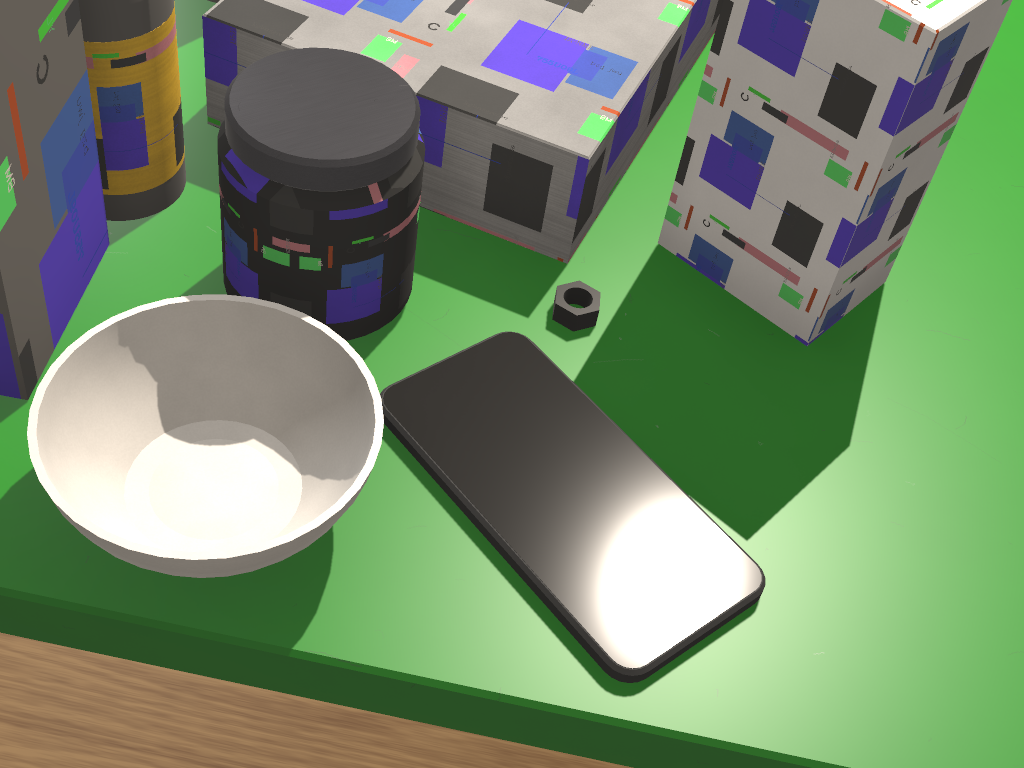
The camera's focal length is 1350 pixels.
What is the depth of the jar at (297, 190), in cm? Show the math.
True size ≈ 7.7 cm
Edge pixels: (219, 183), (419, 202)
Size in the image = √((419 − 219)² + (202 − 183)²) = 201 px
Distance from the camera = focal length × true size ÷ size in the image = 1350 × 7.7 ÷ 201 = 51.7 cm
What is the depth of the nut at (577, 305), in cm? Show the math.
True size ≈ 1.9 cm
Edge pixels: (554, 301), (598, 310)
Size in the image = √((598 − 554)² + (310 − 301)²) = 45 px
Distance from the camera = focal length × true size ÷ size in the image = 1350 × 1.9 ÷ 45 = 57.0 cm
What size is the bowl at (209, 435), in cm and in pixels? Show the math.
True size ≈ 11.9 cm
Edge pixels: (29, 418), (377, 452)
Size in the image = √((377 − 29)² + (452 − 418)²) = 350 px
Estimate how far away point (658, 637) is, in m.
0.48
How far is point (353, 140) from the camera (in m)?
0.50
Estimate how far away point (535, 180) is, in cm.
58.9
